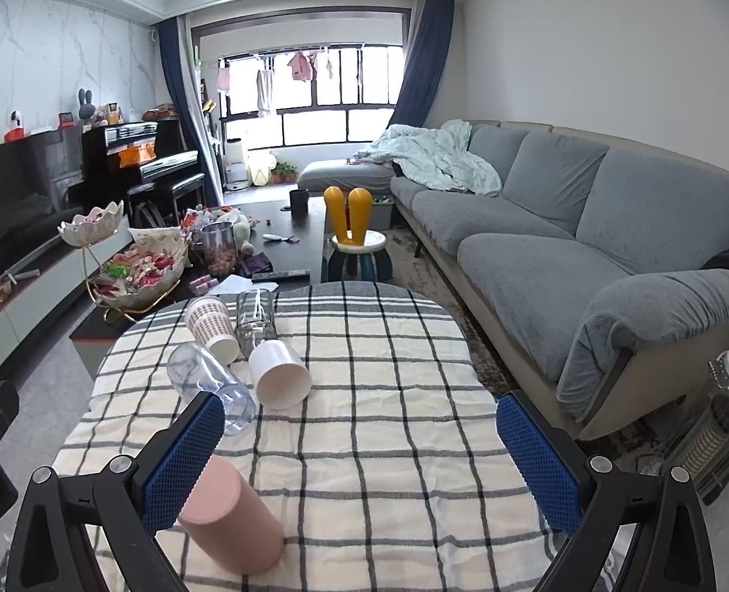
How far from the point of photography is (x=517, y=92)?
201.0cm

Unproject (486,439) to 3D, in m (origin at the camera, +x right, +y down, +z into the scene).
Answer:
(0.136, 0.158, 0.323)

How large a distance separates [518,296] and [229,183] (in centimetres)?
460.1

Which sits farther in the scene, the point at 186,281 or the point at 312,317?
the point at 186,281

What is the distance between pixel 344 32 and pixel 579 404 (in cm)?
444.1

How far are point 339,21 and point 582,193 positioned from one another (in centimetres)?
368.1

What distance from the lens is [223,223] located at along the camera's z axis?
0.87 meters

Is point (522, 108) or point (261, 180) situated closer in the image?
point (522, 108)

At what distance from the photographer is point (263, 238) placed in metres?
1.16

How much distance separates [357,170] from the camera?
2483 millimetres

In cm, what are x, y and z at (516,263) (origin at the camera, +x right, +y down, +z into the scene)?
(45.9, -9.9, 91.8)

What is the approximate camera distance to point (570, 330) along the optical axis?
2.061 ft

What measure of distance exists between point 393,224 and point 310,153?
269.2cm

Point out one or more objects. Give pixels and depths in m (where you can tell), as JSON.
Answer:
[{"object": "clear plastic cup", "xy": [211, 384]}, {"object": "white cup", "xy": [281, 374], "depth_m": 0.349}, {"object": "grey sofa", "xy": [570, 232], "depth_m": 1.310}, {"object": "clear glass", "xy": [255, 320]}, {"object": "checked paper cup", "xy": [211, 325], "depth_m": 0.423}]

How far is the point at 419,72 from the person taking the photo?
2786 millimetres

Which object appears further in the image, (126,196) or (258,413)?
(126,196)

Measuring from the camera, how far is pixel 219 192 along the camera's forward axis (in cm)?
315.6

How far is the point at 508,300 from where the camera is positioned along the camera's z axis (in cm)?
84.2
